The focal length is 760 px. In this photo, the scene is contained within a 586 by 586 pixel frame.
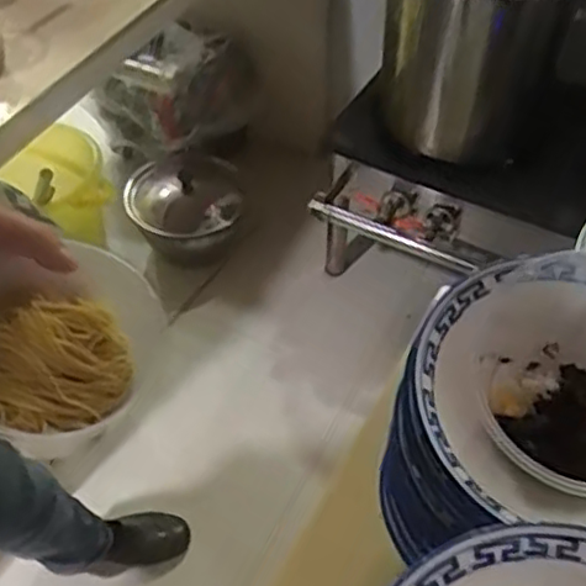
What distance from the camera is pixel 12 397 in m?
0.49

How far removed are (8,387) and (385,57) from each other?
1.01 metres

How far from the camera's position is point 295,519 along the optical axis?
1545 millimetres

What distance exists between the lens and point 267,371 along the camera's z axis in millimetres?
1545

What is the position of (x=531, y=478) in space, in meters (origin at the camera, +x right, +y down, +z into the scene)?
(0.141, 0.109, 0.444)

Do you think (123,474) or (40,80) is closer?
(40,80)

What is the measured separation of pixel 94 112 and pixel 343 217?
72.1 centimetres

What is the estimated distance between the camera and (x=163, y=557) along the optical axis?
1.34 meters

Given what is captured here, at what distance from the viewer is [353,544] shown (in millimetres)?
1514

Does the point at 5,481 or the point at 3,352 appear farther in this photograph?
the point at 5,481

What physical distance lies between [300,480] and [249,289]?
15.66 inches

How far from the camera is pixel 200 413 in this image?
1.56 m

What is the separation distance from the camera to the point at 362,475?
4.890 feet

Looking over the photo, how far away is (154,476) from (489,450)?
1.18m

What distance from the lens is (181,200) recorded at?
5.422 ft

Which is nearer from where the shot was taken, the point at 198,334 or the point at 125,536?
the point at 125,536

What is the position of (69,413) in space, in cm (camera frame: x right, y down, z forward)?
(-14.4, 7.8, 49.7)

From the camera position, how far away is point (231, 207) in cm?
165.8

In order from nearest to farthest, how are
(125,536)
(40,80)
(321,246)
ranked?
(40,80)
(125,536)
(321,246)

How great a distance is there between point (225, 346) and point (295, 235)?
27.7 centimetres

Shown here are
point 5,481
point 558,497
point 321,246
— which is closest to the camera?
point 558,497

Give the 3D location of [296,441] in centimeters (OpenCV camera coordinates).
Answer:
(0.8, 29.7, 152.5)

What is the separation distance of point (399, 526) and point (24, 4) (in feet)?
3.12
